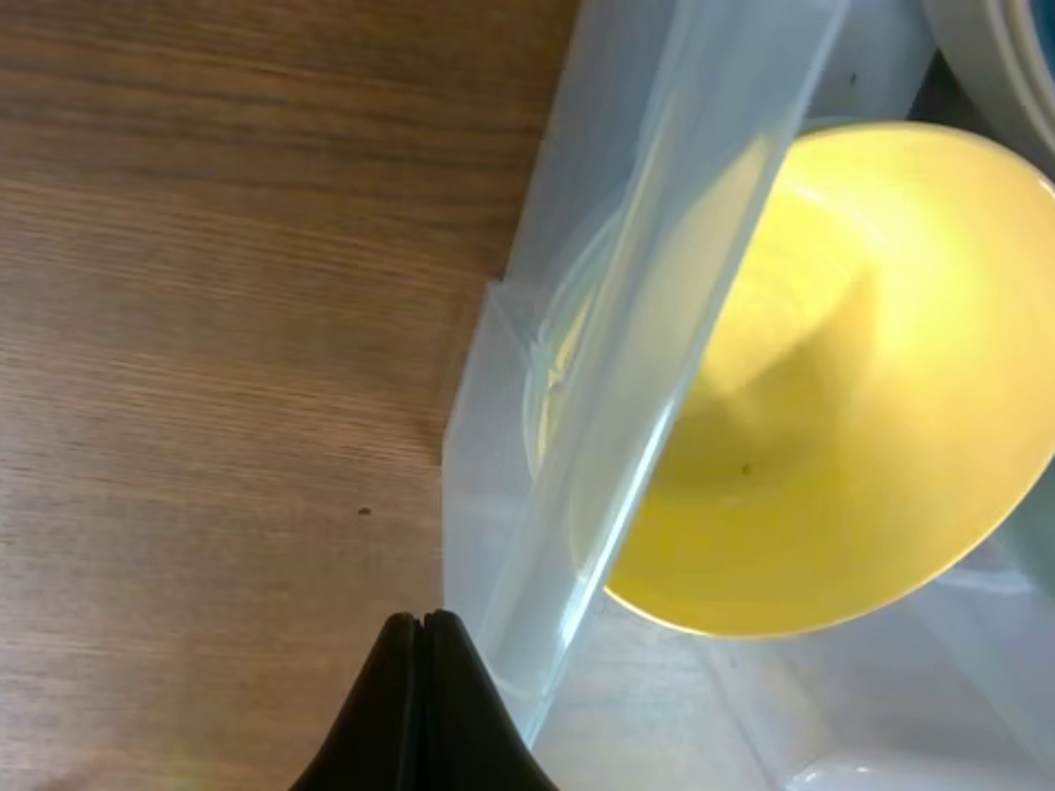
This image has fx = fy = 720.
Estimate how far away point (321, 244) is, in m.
0.202
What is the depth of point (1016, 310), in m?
0.168
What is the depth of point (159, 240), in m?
0.198
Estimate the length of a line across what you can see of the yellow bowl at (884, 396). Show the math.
True span ≈ 12.3 cm
Opposite edges: (785, 633), (988, 144)
Apparent span = √((988 - 785)² + (633 - 144)²) = 529 px
